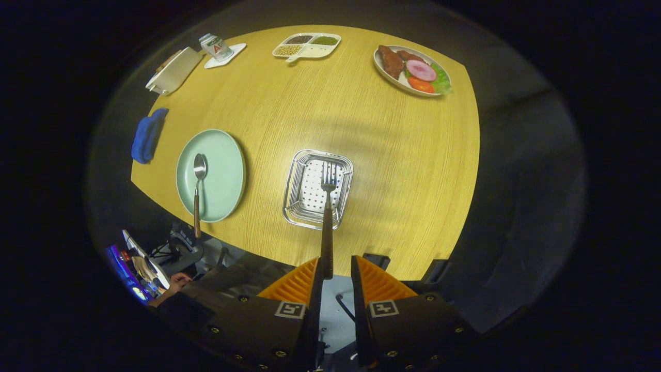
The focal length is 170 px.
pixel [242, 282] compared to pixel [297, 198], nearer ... pixel [297, 198]
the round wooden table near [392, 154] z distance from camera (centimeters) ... 29.2
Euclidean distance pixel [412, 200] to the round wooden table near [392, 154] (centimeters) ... 10.6
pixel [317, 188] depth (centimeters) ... 29.0
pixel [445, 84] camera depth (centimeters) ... 25.5
